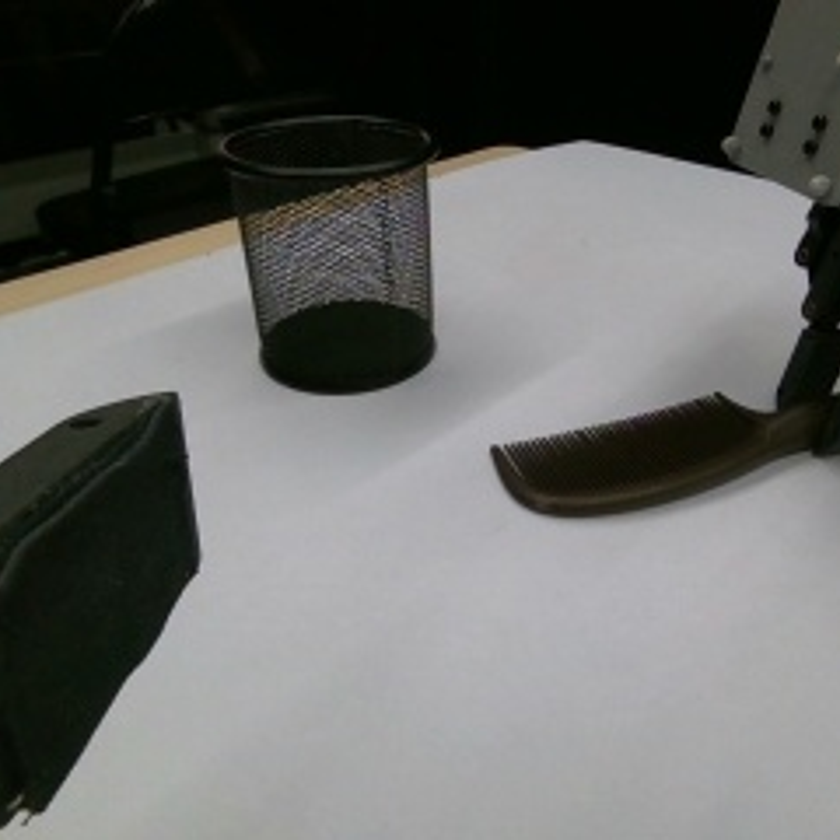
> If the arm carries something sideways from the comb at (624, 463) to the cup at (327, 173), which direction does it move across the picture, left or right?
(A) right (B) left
(B) left
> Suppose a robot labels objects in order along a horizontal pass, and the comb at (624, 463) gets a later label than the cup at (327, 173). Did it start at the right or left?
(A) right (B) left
(B) left
